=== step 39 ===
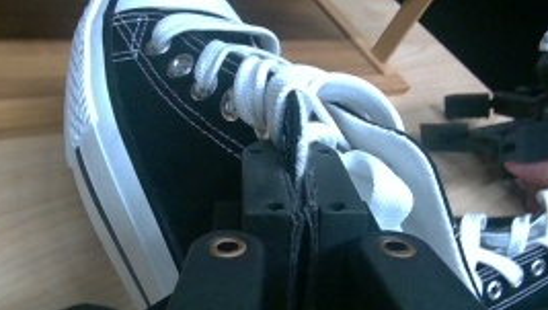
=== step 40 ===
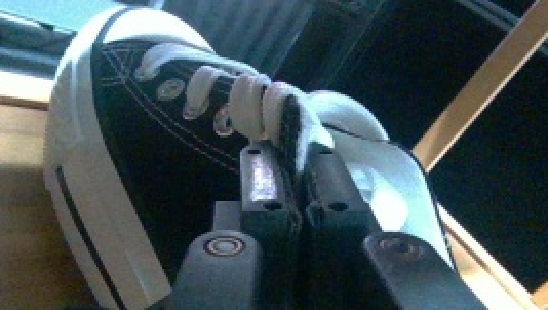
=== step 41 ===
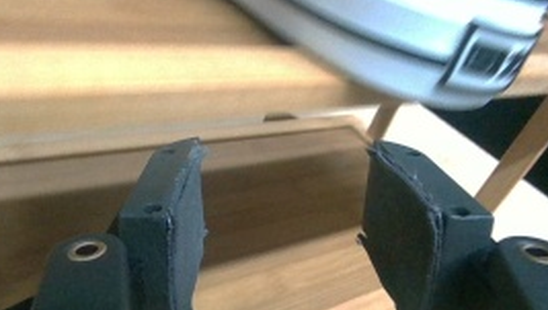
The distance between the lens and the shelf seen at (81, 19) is 11.6 cm.
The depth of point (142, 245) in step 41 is 7.3 cm.
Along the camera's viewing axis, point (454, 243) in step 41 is 7.7 cm out.
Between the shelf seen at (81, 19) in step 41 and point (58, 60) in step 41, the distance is 3.3 cm.
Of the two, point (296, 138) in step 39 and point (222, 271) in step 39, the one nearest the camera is point (222, 271) in step 39.
